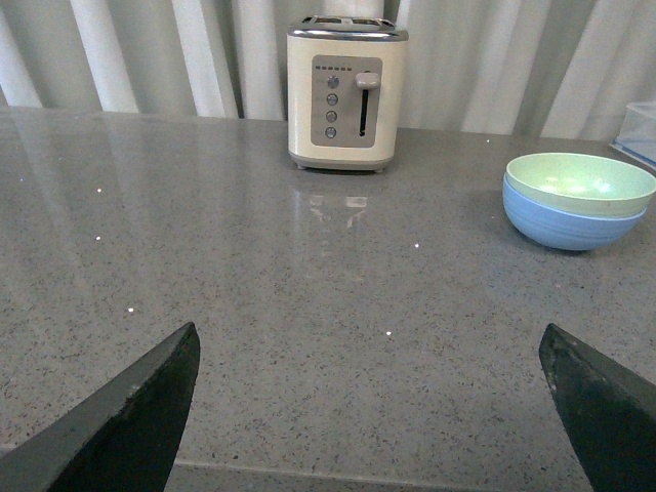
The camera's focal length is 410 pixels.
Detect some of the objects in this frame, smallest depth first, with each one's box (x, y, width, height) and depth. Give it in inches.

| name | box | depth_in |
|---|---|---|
| blue bowl | [503, 175, 143, 76] | 15.3 |
| light green bowl | [506, 153, 150, 65] | 18.0 |
| cream toaster | [287, 16, 121, 154] | 19.3 |
| clear plastic container | [612, 101, 44, 66] | 27.0 |
| white curtain | [0, 0, 656, 140] | 28.1 |

